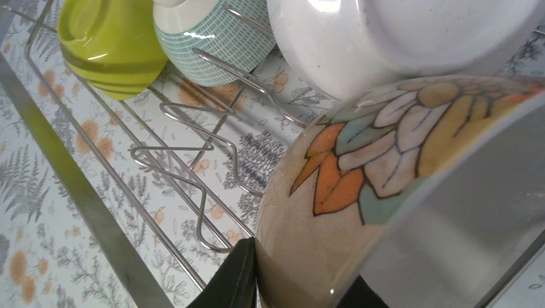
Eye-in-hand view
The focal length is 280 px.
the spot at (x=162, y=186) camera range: 26 cm
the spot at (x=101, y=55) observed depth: 22 cm
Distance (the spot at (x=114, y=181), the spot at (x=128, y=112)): 8 cm
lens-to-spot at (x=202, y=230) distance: 23 cm
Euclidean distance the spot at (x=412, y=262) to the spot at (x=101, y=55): 26 cm
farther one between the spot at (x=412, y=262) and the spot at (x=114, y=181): the spot at (x=114, y=181)
